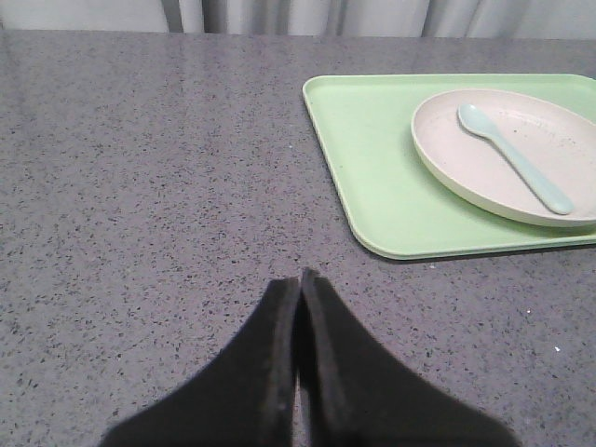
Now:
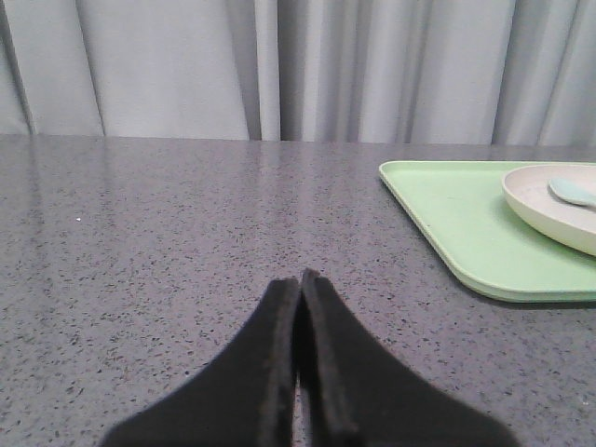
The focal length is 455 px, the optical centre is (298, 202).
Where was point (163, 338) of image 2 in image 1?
[95, 320]
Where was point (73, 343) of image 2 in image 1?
[13, 332]
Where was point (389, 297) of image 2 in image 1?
[296, 258]
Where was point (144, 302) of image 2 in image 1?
[74, 279]
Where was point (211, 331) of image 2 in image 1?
[138, 309]
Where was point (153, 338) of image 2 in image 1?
[86, 321]
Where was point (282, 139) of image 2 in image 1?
[206, 29]
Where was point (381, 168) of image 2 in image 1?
[305, 87]
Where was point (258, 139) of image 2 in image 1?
[179, 30]
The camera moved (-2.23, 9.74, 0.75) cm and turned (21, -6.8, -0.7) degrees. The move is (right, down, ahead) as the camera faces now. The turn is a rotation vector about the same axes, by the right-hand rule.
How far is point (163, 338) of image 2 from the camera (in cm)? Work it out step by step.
Same point in image 1: (95, 320)
Lens distortion: small
Corrected for the turn = (95, 320) rotated by (-21, 6.8, 0.7) degrees = (125, 512)
Parallax in y = 512 - 338 = 174 px
Pixels from centre = 512 - 202 = 310 px
Depth = (focal length × move down - pixels from centre × move ahead) / parallax = (455 × 9.74 - 310 × 0.75) / 174 = (4431.7 - 232.5) / 174 = 4199.2 / 174 = 24.1 cm
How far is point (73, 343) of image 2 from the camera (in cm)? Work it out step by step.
Same point in image 1: (13, 332)
Lens distortion: small
Corrected for the turn = (13, 332) rotated by (-21, 6.8, 0.7) degrees = (36, 521)
Parallax in y = 521 - 343 = 178 px
Pixels from centre = 521 - 202 = 319 px
Depth = (focal length × move down - pixels from centre × move ahead) / parallax = (455 × 9.74 - 319 × 0.75) / 178 = (4431.7 - 239.25) / 178 = 4192.45 / 178 = 23.6 cm
